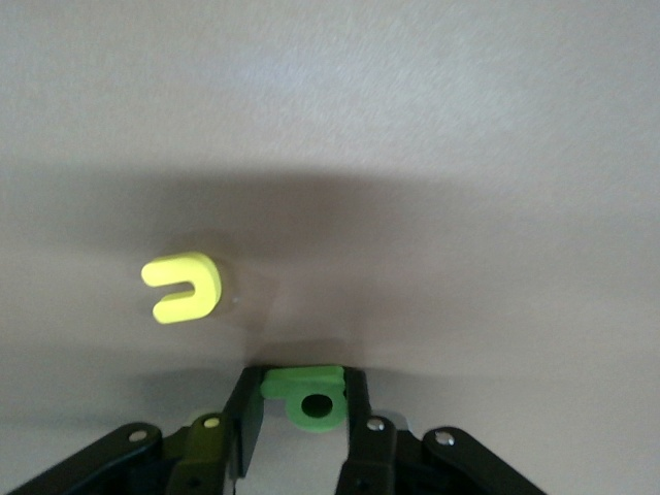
- How far is the surface at (382, 296) from where the picture was taken? A rough figure will do. Use a full sentence.
- Measured from the camera, the surface at (382, 296) is 151 millimetres away.
- How far is the surface at (361, 258) from where the picture was taken? A rough figure will do. Use a full sentence.
- Measured from the camera, the surface at (361, 258) is 147 millimetres away.
- How far is the surface at (84, 162) from where the picture was taken? A rough figure will do. Use a full sentence.
- Measured from the camera, the surface at (84, 162) is 138 millimetres away.
- How far is the surface at (33, 59) from where the picture was taken? A rough figure will do. Use a full sentence.
- Measured from the camera, the surface at (33, 59) is 130 millimetres away.
- How far is the surface at (324, 158) from where the picture was taken? A rough figure will do. Use a full sentence.
- Measured from the camera, the surface at (324, 158) is 139 millimetres away.
